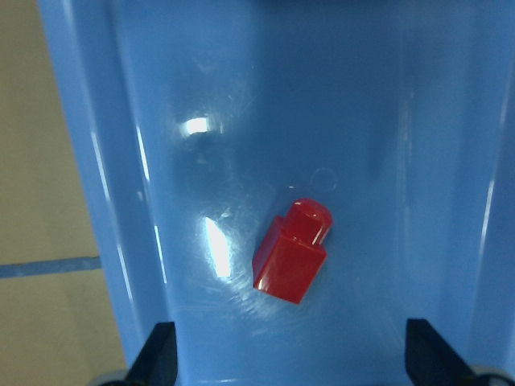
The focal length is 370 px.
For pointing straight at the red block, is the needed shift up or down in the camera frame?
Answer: up
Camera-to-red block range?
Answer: 21.0 cm
